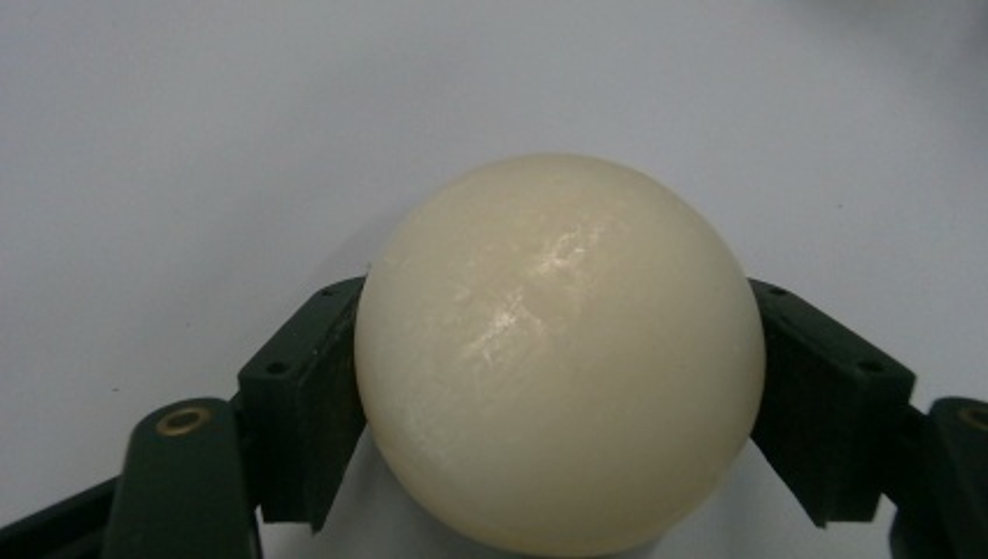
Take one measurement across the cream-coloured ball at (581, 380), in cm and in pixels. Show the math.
Actual size: about 5.9 cm
Endpoints: (413, 213), (700, 499)
Size in the image = sqrt((700 - 413)^2 + (499 - 213)^2) = 405 px
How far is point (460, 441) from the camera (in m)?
0.065
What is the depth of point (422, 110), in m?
0.133
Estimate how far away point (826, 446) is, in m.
0.070
